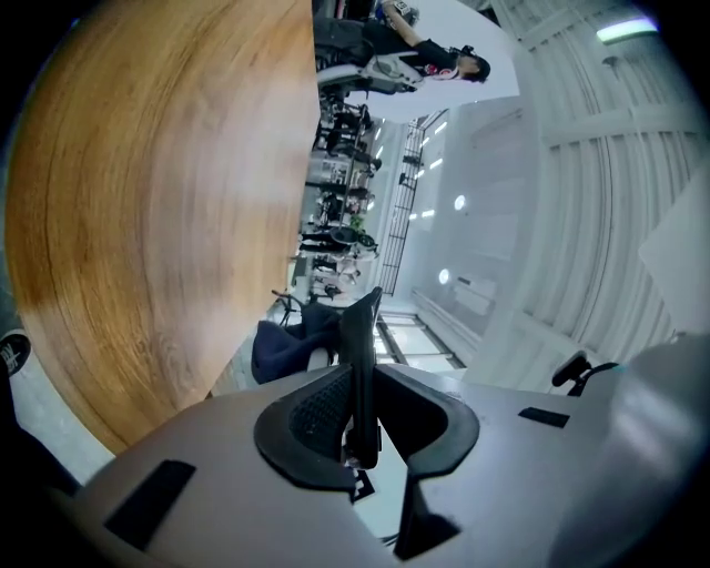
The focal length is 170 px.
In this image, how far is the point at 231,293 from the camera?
0.325m

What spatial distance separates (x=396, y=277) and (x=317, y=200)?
13.501ft

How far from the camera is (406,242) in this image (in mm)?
6263

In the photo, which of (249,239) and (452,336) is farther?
(452,336)

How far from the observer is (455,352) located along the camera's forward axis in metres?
4.543

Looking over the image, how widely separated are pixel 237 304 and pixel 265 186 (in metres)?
0.328

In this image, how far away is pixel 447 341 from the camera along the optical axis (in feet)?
16.113

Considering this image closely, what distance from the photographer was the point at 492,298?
12.850 feet

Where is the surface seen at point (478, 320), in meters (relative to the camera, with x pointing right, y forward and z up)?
(3.433, 4.226, -1.119)

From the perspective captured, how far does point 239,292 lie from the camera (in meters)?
0.359

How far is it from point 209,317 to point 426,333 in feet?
19.944

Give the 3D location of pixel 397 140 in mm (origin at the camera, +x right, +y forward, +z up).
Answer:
(1344, 4930, 5126)

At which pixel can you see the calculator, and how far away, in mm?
(362,377), 95 mm

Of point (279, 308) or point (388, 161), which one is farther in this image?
point (388, 161)

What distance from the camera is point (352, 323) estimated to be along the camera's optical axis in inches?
4.57

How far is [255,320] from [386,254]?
6182mm

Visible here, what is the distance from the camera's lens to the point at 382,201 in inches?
234.40

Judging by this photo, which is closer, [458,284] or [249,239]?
[249,239]
